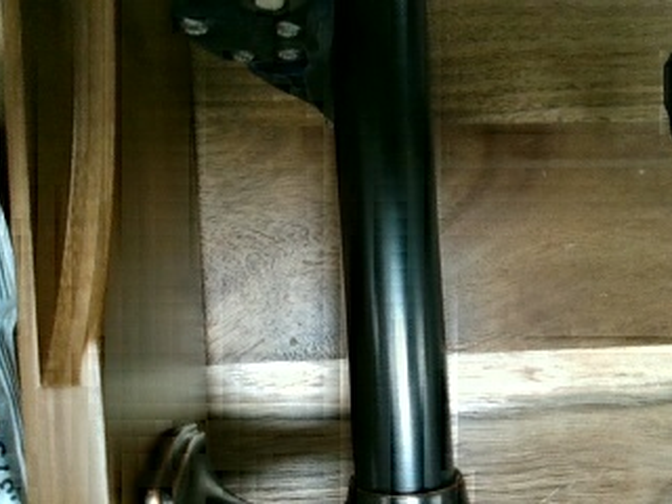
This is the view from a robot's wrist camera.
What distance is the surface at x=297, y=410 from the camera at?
20.1 cm

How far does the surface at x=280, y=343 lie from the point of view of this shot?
20.0 cm

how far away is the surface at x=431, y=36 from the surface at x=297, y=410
12.4 cm

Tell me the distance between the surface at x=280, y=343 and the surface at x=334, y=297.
2.2 cm

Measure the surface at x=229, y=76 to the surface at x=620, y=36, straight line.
12.6 cm

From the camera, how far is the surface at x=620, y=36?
20.5 cm

